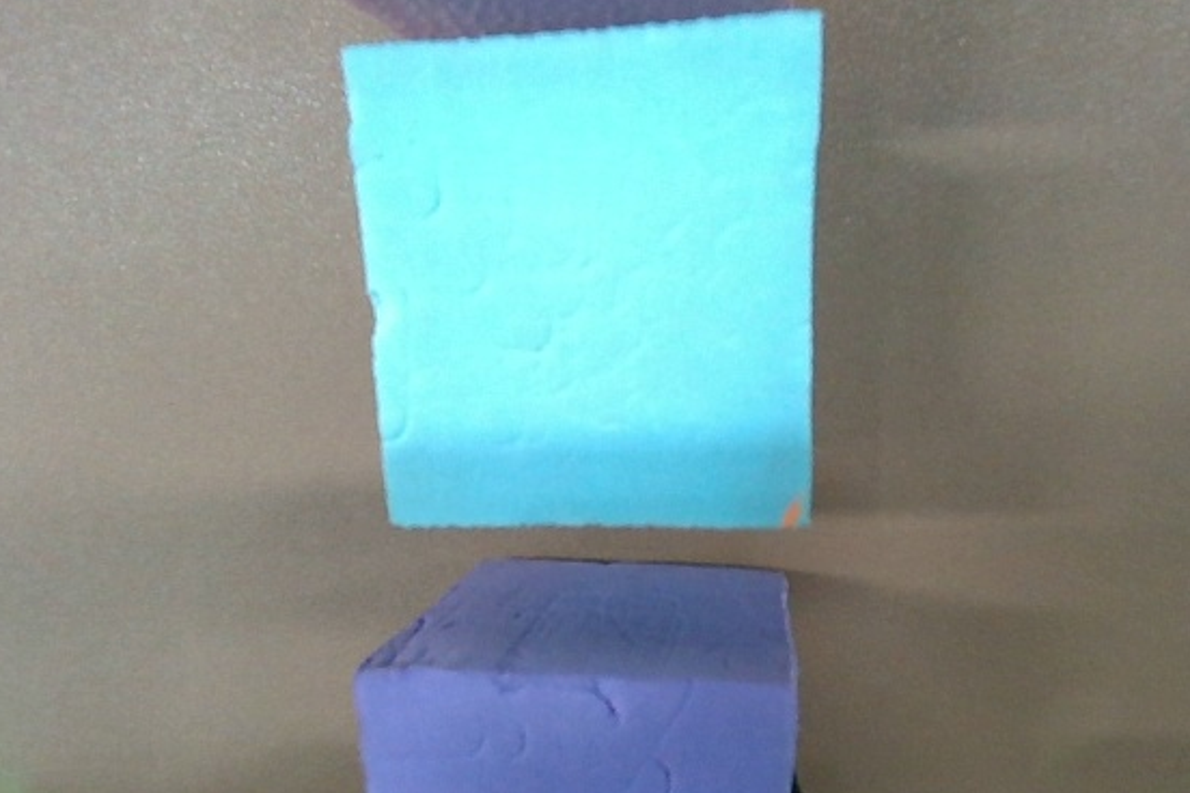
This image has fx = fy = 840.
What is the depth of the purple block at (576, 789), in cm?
11.9
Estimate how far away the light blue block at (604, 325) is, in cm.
10.0
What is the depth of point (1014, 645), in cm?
16.4
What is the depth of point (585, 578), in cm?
15.7
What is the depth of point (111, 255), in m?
0.170
